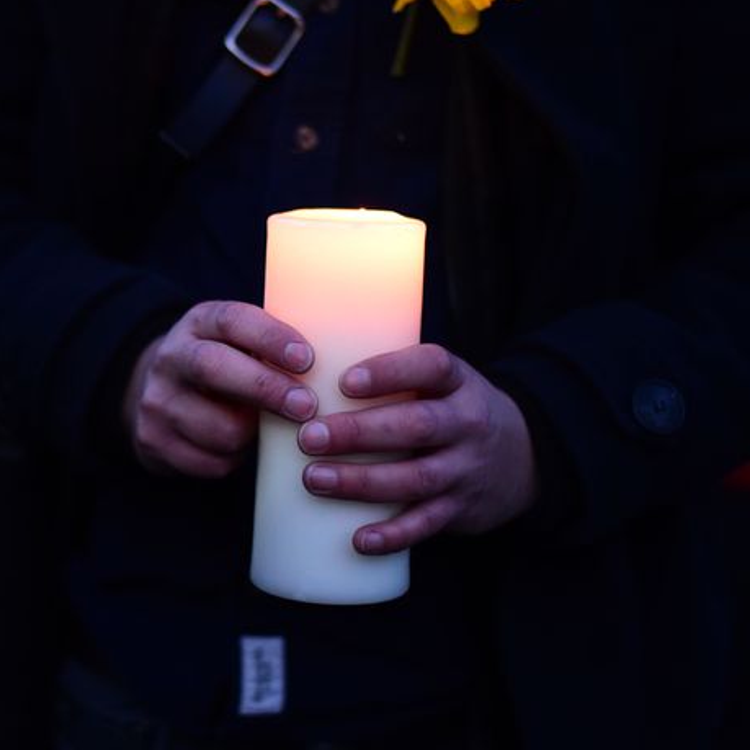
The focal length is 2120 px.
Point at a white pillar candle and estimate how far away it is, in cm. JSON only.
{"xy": [342, 330], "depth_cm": 98.0}
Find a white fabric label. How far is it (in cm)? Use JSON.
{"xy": [263, 675], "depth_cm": 114.6}
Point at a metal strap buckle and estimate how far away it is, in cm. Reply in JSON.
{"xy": [281, 49], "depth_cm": 114.6}
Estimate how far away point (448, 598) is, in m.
1.15
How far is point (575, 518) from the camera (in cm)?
106.6
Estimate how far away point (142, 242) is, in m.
1.25
